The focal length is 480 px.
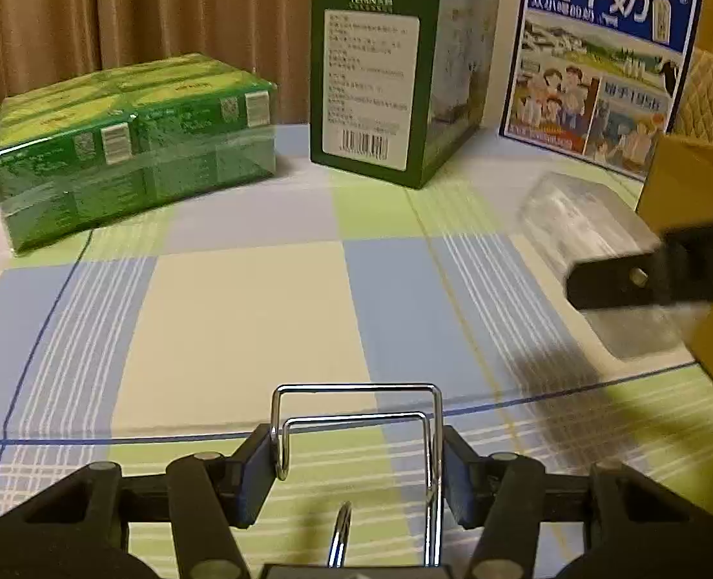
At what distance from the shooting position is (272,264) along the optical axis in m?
0.36

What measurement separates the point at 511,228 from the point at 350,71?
21.0cm

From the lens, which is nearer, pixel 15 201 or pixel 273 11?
pixel 15 201

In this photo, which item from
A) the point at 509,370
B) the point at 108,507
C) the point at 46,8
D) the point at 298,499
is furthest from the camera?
the point at 46,8

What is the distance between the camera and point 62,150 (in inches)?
12.87

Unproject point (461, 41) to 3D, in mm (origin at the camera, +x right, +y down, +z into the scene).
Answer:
(107, -256, 442)

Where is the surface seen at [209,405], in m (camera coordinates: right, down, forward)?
(-0.080, 0.063, 0.250)

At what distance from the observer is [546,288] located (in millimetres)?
354

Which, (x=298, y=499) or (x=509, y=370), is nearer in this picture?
(x=298, y=499)

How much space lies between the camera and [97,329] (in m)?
0.29

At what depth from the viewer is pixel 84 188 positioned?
0.35 metres

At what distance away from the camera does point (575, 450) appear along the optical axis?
0.775 feet

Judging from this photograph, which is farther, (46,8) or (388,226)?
(46,8)

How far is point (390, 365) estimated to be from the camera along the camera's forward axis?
282mm

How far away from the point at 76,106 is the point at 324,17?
0.25 metres

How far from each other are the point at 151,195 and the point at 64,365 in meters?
0.19

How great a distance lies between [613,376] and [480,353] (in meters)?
0.09

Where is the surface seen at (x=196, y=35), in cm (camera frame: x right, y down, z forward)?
(-45.3, -72.8, 118.6)

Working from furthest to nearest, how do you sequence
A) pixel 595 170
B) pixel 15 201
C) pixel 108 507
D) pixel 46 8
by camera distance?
1. pixel 46 8
2. pixel 595 170
3. pixel 15 201
4. pixel 108 507

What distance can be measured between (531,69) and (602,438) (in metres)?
0.49

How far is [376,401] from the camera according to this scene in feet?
0.85

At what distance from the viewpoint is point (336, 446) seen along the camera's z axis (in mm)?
235

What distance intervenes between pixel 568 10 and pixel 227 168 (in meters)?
0.45
